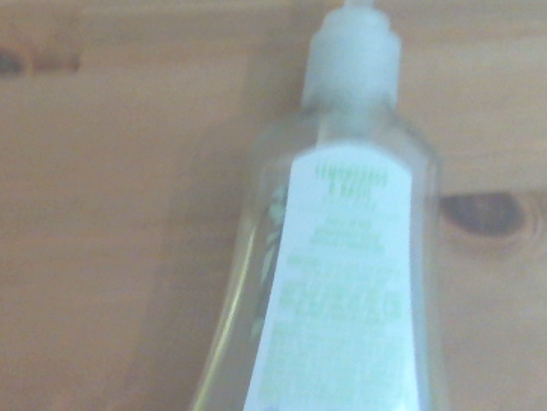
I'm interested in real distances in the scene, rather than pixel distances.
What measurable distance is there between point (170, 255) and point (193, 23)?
2.95 inches

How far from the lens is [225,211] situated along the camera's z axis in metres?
0.277

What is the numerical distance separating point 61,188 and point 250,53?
7.3cm

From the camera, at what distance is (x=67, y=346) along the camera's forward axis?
264mm

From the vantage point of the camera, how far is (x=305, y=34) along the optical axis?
0.292 metres

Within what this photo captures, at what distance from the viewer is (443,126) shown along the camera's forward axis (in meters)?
0.290

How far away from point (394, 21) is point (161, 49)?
2.95 inches

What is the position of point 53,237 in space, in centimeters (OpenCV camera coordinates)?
(-6.6, 1.0, 27.0)

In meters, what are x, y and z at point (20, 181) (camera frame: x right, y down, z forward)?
(-0.077, -0.007, 0.273)

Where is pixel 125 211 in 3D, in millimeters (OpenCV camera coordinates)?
(-45, 2, 274)

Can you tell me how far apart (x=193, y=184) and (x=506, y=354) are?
0.342 feet

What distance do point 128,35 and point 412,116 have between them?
93mm

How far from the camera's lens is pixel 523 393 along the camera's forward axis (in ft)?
0.902

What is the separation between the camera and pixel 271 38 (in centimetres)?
29.1

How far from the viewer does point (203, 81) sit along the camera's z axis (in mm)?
285

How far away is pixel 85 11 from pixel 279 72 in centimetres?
6.5

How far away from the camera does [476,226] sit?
0.933 ft

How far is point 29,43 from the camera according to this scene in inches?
11.11
